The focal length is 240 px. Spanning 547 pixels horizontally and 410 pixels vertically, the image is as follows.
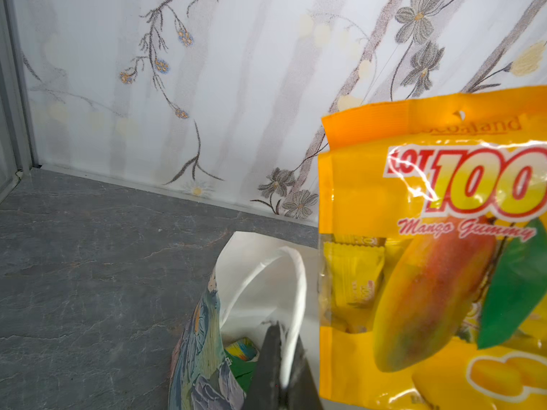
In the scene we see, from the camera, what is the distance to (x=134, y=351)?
1.129ft

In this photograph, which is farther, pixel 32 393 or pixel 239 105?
pixel 239 105

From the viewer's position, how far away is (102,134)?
0.482 meters

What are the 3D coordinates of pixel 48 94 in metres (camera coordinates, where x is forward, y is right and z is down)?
(0.422, -0.379, -0.176)

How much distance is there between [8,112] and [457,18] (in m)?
0.809

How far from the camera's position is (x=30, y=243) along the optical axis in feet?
1.245

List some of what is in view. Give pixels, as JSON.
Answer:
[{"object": "mango gummy pouch", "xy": [455, 194]}]

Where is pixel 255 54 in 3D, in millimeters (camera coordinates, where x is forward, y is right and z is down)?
(433, -32, -256)

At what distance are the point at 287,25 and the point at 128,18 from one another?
25.1 cm

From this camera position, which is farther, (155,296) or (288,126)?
(288,126)

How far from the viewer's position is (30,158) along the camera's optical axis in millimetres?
464

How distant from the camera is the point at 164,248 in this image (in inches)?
18.23

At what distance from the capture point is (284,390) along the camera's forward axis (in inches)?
2.49

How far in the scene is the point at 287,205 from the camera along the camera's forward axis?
696 mm

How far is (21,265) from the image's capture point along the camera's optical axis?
1.173 ft

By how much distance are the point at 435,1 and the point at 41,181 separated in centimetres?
78.0

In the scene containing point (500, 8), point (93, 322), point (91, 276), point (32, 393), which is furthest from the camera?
point (500, 8)

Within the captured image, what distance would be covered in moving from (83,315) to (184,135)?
331 mm
